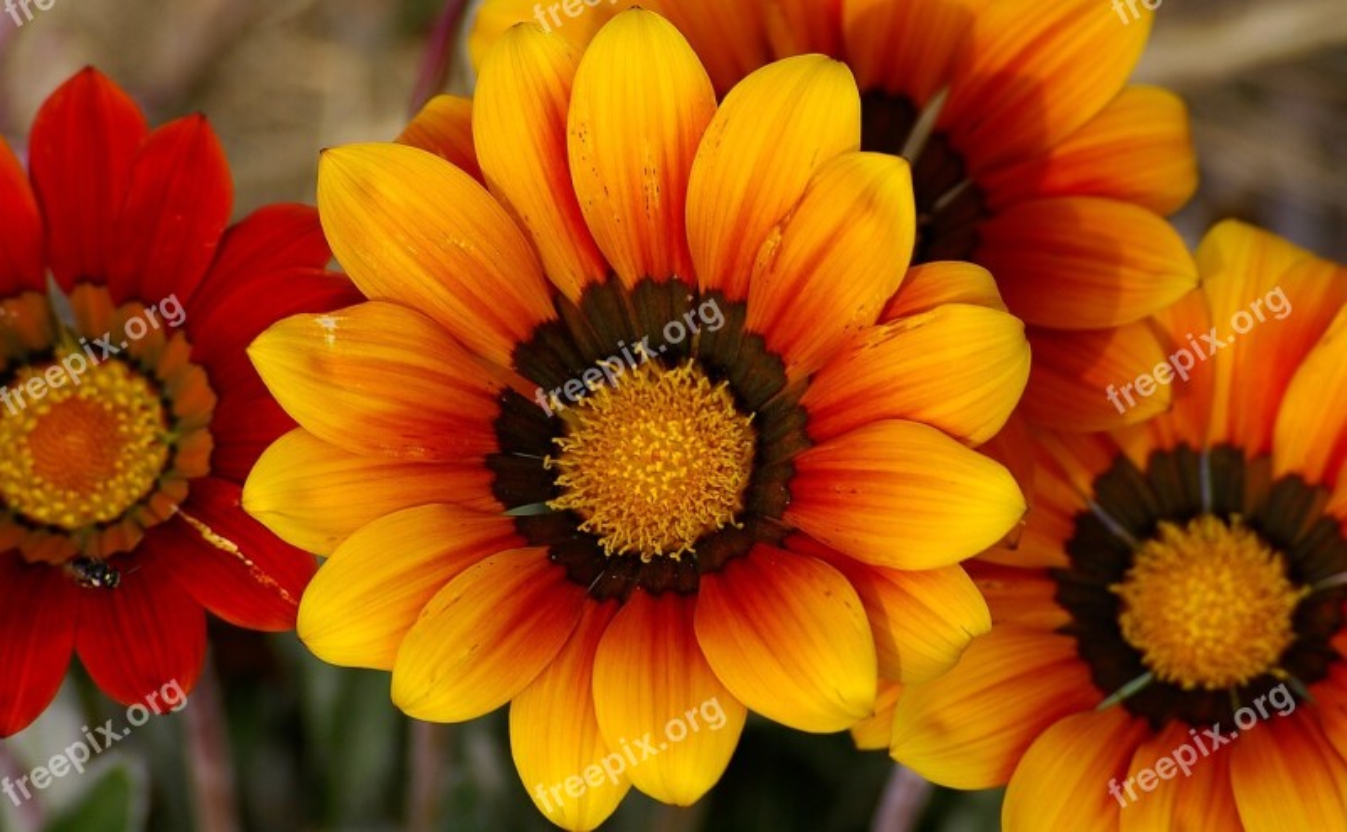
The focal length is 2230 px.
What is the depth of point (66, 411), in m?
0.224
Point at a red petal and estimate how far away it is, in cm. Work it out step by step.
Location: (83, 170)
Endpoints: (69, 287), (91, 68)
Size in the image = sqrt((91 - 69)^2 + (287 - 68)^2) = 220 px
Real size ≈ 2.1 cm
Depth = focal length * real size / size in the image = 2230 * 2.1 / 220 = 21.3 cm
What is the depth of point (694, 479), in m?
0.210
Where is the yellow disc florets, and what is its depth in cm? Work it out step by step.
Location: (655, 460)
Endpoints: (558, 509), (738, 410)
Size in the image = sqrt((738 - 558)^2 + (509 - 410)^2) = 205 px
Real size ≈ 2.0 cm
Depth = focal length * real size / size in the image = 2230 * 2.0 / 205 = 21.8 cm
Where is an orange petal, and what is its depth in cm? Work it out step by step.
Location: (534, 150)
Endpoints: (511, 29), (571, 298)
Size in the image = sqrt((571 - 511)^2 + (298 - 29)^2) = 276 px
Real size ≈ 2.5 cm
Depth = focal length * real size / size in the image = 2230 * 2.5 / 276 = 20.2 cm
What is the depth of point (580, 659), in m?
0.199
